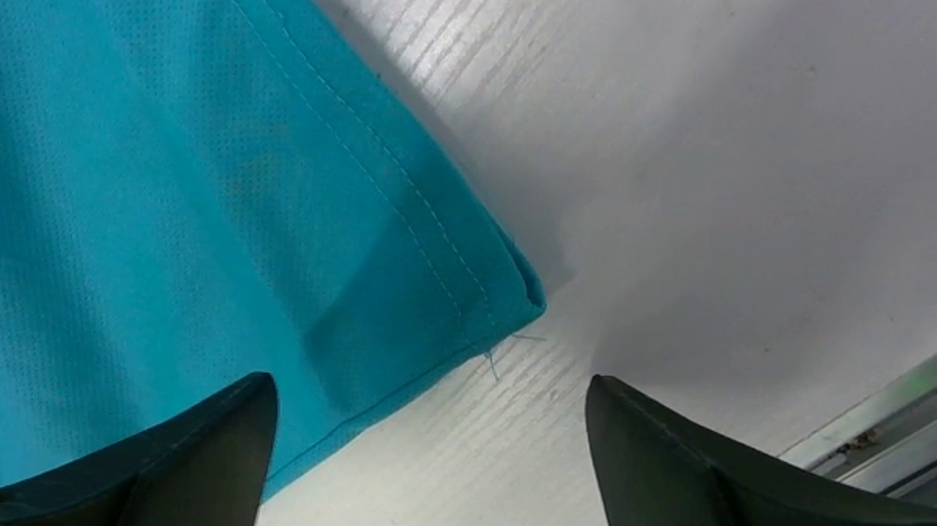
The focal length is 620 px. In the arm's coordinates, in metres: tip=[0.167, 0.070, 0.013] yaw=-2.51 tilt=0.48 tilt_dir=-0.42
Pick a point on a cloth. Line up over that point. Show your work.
Cloth: pixel (190, 201)
Where the gripper would land: (429, 360)
Offset right in the picture ≈ -0.064 m
Offset up in the picture ≈ 0.037 m
Picture right, in the arm's axes = (cos(yaw), sin(yaw)) = (cos(-2.51), sin(-2.51)) = (-0.807, -0.590)
Picture up, in the arm's axes = (-sin(yaw), cos(yaw)) = (0.590, -0.807)
Move = offset right * picture right + offset up * picture up = -0.064 * (-0.807, -0.590) + 0.037 * (0.590, -0.807) = (0.073, 0.008) m
Goal = tip + move = (0.167, 0.070) + (0.073, 0.008) = (0.240, 0.078) m
Distance to move = sqrt(0.073^2 + 0.008^2) = 0.073 m
Lined up already (within 0.02 m)? 0.073 >= 0.02, so no
